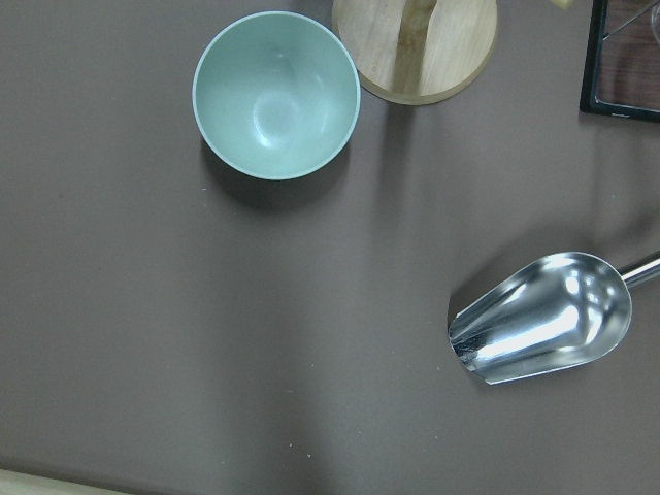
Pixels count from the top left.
camera range to pixel column 149, row 138 (inches) = 17.3
pixel column 243, row 392 distance from lens (inches) = 17.3
Distance (pixel column 623, row 87, pixel column 217, row 97) (inches) = 14.4
pixel column 252, row 126 camera range (inches) = 16.9
depth reading for pixel column 623, row 87 (inches) = 17.1
real distance pixel column 243, row 392 to pixel column 149, row 138 (inches) = 9.8
depth to pixel column 434, row 284 (inches) = 17.4
Euclidean distance pixel column 252, row 126 to pixel column 322, row 97 (inches) = 2.7
